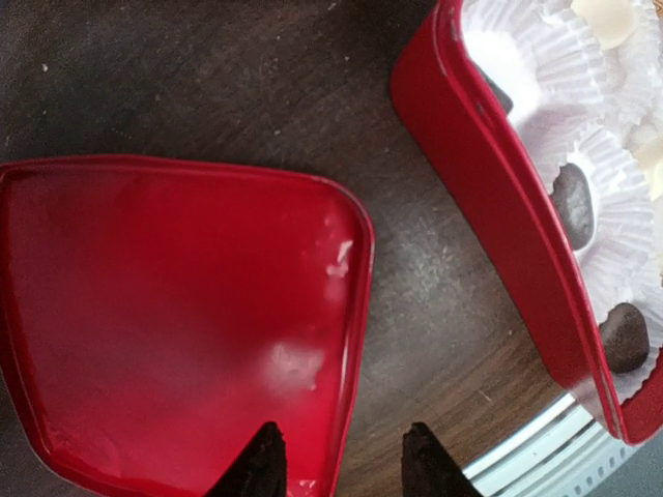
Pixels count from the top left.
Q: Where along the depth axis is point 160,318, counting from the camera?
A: Roughly 13.0 centimetres.
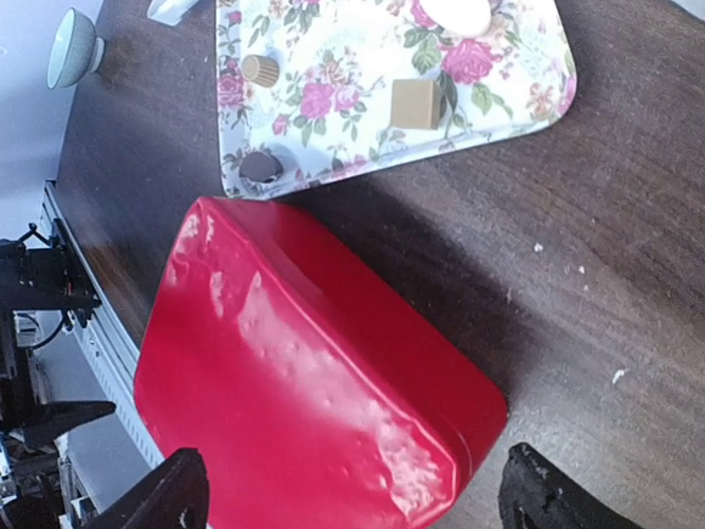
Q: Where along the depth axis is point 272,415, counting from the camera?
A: Roughly 17.2 centimetres.
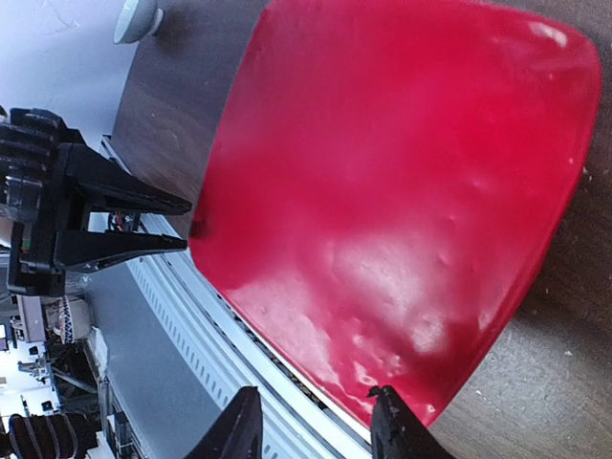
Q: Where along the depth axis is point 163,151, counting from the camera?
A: Roughly 37.8 centimetres.
